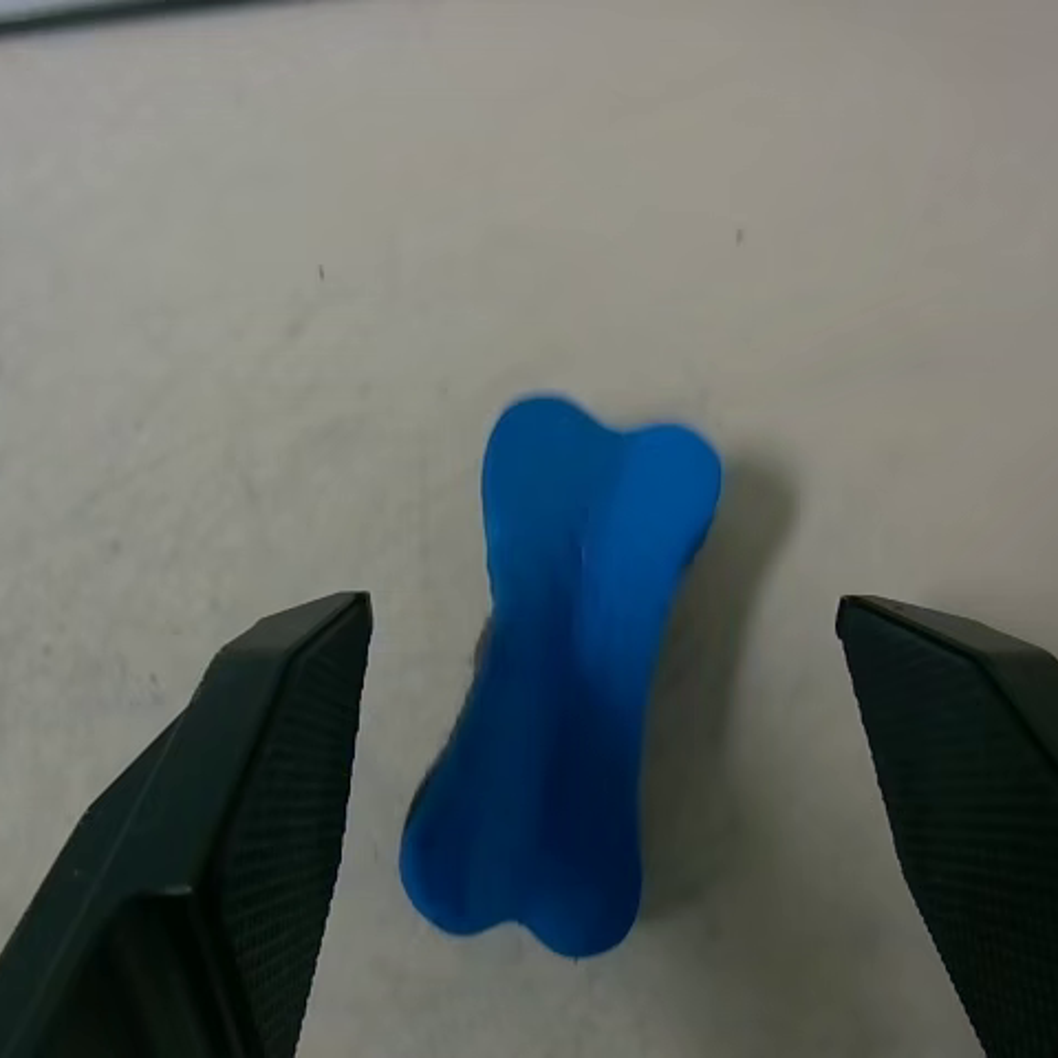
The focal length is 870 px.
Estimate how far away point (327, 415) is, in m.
0.155
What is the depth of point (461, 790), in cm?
10.2
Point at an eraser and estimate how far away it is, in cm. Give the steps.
Location: (567, 686)
Endpoints: (511, 919), (607, 426)
Span in pixels = √((607 - 511)² + (919 - 426)²) = 502 px
Actual span ≈ 6.6 cm
Distance from the camera = focal length · actual span / span in pixels = 870 · 6.6 / 502 = 11.4 cm
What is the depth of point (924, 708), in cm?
8.4
